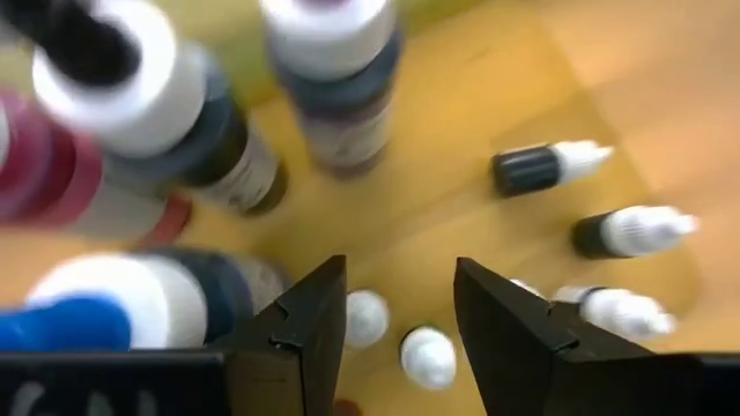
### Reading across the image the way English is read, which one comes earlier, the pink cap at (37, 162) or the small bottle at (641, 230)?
The pink cap.

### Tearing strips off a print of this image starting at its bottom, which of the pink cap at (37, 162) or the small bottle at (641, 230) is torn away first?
The small bottle.

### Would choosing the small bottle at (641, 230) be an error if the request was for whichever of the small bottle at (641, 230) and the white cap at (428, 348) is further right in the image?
No.

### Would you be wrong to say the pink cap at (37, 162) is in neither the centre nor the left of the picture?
Yes.

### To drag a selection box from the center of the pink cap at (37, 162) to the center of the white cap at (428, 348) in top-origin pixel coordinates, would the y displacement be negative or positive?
Positive.

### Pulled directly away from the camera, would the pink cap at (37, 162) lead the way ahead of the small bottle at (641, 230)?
No.

